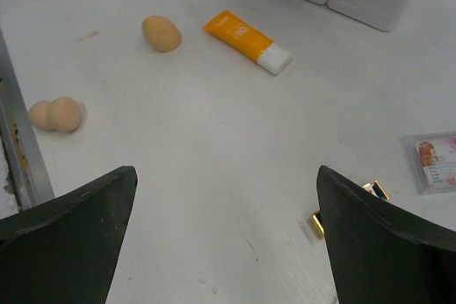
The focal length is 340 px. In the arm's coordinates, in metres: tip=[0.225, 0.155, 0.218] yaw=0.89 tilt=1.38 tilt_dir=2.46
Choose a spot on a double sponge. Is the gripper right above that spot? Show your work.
Double sponge: pixel (57, 114)
Spot straight below the gripper: (234, 253)
Offset right in the picture ≈ -0.191 m
Offset up in the picture ≈ 0.136 m
Picture right, in the arm's axes = (cos(yaw), sin(yaw)) = (cos(0.89), sin(0.89)) = (0.629, 0.777)
Picture up, in the arm's axes = (-sin(yaw), cos(yaw)) = (-0.777, 0.629)
Move = offset right × picture right + offset up × picture up = -0.191 × (0.629, 0.777) + 0.136 × (-0.777, 0.629) = (-0.226, -0.063) m
Target = tip + move = (0.225, 0.155) + (-0.226, -0.063) = (-0.001, 0.092) m
Length of the move = √((-0.226)² + (-0.063)²) = 0.235 m
Lined up (within 0.02 m)? 0.235 ≥ 0.02, so no
